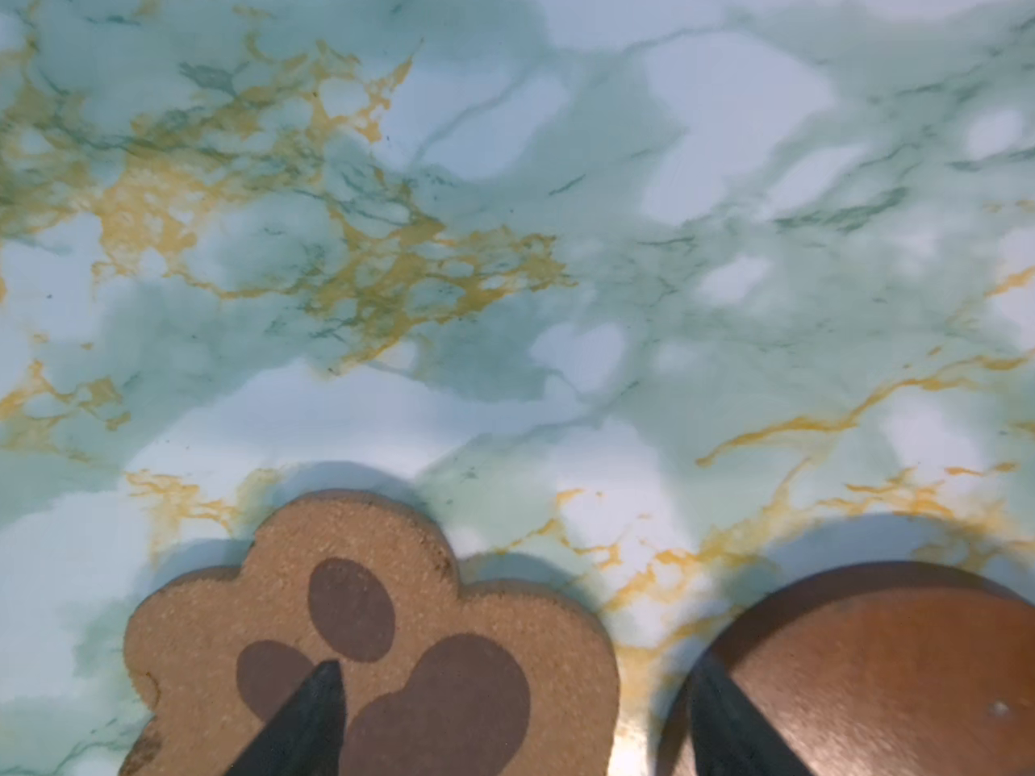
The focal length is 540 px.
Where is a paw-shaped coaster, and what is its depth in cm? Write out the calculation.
Position in the image: (482, 677)
Edge pixels: (136, 685), (616, 706)
Size in the image = sqrt((616 - 136)^2 + (706 - 685)^2) = 480 px
True size ≈ 11.8 cm
Depth = focal length * true size / size in the image = 540 * 11.8 / 480 = 13.3 cm
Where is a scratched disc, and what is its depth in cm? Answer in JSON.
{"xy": [976, 733], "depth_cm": 11.7}
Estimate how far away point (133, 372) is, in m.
0.13
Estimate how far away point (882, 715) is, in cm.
11.9
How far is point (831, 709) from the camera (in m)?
0.12
